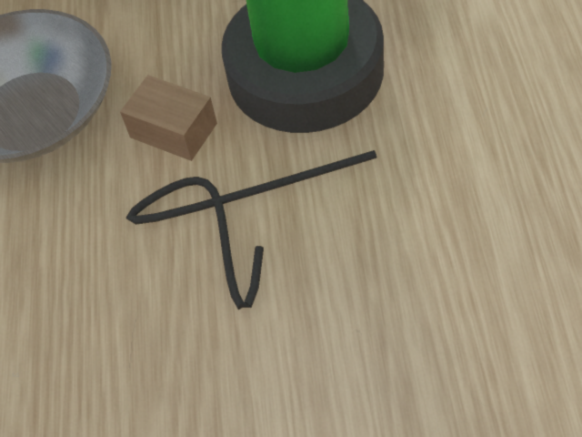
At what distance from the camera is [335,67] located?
0.54 metres

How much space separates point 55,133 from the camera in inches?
22.50

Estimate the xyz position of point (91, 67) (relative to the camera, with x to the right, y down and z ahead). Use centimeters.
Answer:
(-12.6, -9.5, 58.3)

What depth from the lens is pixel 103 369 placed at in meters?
0.49

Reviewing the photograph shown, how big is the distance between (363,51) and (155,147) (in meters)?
0.14

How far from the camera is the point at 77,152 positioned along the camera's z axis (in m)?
0.57

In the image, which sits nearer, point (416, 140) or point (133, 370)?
point (133, 370)

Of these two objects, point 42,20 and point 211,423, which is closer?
point 211,423

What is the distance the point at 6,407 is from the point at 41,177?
0.15 m

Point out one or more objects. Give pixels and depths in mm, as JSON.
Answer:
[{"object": "block", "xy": [169, 117], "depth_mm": 542}]

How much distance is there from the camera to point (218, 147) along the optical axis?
0.56 meters

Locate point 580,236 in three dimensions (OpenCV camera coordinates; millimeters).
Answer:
(158, 10, 503)

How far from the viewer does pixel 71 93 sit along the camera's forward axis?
588mm

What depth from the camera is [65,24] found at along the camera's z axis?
58.8 cm

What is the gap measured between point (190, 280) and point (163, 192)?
0.06m

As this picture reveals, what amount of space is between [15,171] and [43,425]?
0.549 feet

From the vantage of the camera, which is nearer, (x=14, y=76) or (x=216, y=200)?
(x=216, y=200)

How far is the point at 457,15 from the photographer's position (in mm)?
599
